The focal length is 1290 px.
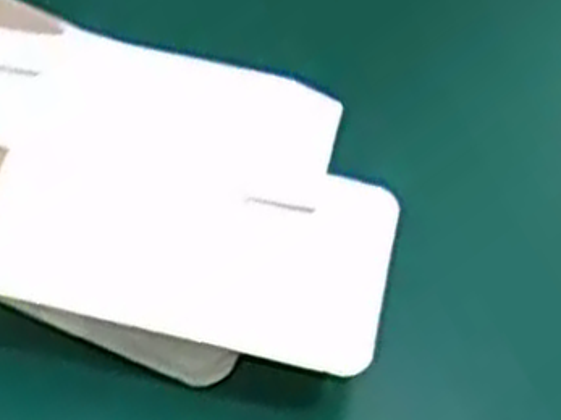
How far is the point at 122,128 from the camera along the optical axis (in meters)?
0.49

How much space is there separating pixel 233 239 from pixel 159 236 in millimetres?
27

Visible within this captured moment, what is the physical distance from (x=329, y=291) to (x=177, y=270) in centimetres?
5.4

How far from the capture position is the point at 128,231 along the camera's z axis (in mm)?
461

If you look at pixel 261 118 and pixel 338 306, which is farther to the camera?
pixel 261 118

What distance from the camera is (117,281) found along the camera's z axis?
443 millimetres

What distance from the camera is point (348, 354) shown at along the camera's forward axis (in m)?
0.43

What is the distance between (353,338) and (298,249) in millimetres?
43

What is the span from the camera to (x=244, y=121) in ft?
1.63

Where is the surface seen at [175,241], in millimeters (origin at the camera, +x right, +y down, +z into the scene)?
(-38, 11, 460)

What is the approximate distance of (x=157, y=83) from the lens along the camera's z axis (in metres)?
0.51

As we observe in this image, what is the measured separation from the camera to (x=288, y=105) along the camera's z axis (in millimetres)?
503

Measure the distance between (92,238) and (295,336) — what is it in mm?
81

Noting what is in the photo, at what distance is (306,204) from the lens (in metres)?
0.48

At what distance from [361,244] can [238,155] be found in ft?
0.20

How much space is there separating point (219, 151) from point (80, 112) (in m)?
0.06

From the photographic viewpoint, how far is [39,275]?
0.44 m

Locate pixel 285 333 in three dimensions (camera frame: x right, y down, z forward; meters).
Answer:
(0.002, 0.042, 0.437)

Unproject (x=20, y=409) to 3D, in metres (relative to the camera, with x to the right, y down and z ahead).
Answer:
(-0.109, 0.083, 0.528)
